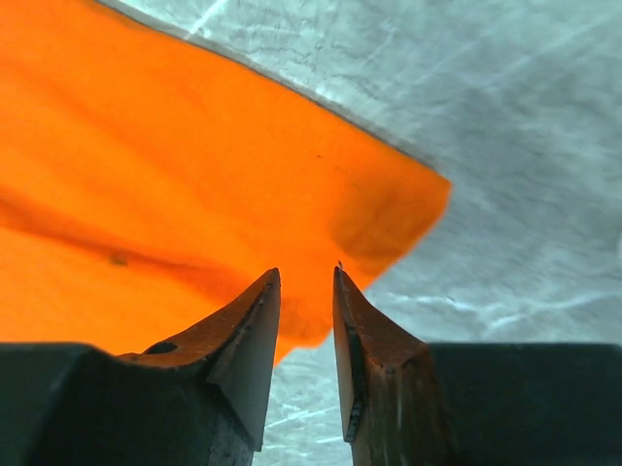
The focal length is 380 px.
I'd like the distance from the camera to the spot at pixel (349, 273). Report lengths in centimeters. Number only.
19.8
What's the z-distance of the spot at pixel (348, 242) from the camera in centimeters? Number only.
18.7
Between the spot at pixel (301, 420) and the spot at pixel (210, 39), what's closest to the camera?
spot at pixel (210, 39)
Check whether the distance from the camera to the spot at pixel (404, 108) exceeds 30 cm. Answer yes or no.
No.
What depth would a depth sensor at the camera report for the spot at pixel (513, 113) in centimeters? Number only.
15.0
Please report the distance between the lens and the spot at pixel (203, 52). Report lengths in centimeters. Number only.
13.5
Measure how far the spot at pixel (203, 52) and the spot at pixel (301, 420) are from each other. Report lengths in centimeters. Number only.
26.3
